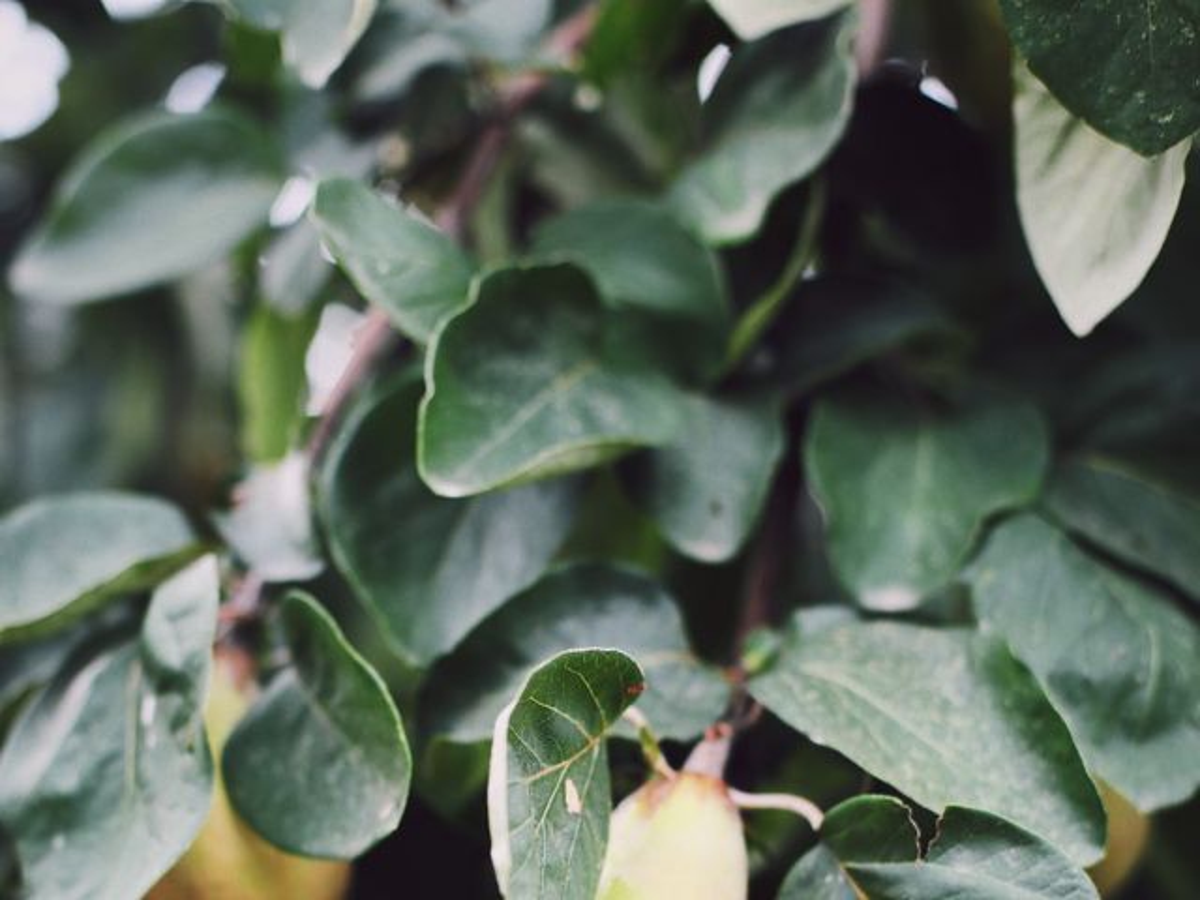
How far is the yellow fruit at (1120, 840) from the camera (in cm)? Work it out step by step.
Endpoints: (1115, 790), (1103, 897)
Real size ≈ 3.6 cm
Size in pixels = sqrt((1115 - 1103)^2 + (897 - 790)^2) = 108 px
Focal length ≈ 1360 px
Distance = focal length * real size / size in pixels = 1360 * 3.6 / 108 = 45.3 cm
